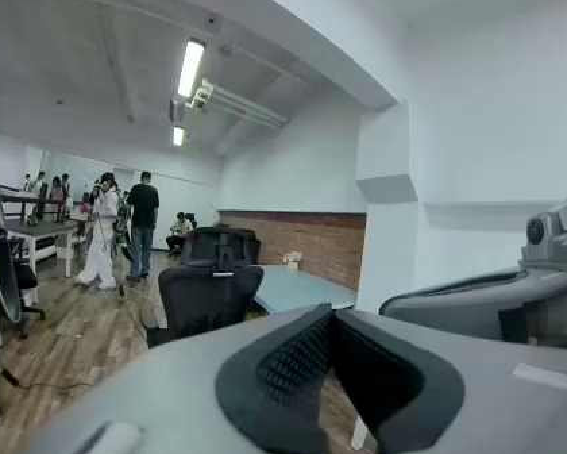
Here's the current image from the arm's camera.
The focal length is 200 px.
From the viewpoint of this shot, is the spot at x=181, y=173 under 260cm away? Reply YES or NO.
NO.
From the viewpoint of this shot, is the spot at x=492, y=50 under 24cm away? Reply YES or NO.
NO.
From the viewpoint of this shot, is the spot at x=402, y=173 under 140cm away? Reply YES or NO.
YES.
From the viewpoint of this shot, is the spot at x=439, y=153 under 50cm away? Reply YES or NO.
NO.
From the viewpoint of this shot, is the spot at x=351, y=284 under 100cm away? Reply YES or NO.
NO.
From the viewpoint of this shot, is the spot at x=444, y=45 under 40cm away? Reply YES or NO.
NO.
